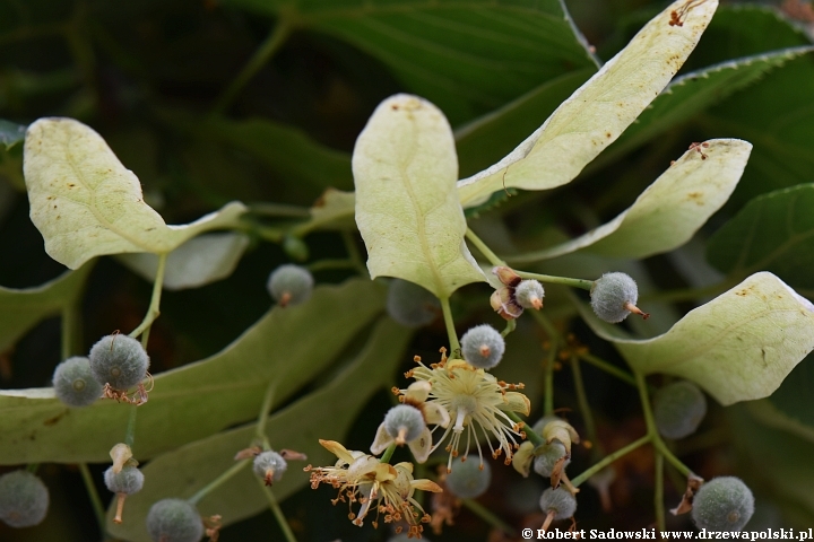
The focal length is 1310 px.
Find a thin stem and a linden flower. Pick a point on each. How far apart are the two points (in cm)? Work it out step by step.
Thin stem: pixel (655, 429), depth ≈ 13.5 cm
Linden flower: pixel (374, 487), depth ≈ 11.8 cm
Offset in the image plane ≈ 2.9 cm
Depth offset = 13.5 - 11.8 = 1.7 cm
Distance = √(offset in the image plane² + depth offset²) = √(2.9² + 1.7²) = 3.4 cm
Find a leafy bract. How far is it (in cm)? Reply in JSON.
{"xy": [665, 207], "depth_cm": 13.3}
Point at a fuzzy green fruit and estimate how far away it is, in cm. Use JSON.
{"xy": [722, 505], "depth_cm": 12.5}
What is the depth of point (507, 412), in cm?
12.2
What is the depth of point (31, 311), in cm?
14.5
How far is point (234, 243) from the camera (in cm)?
14.7
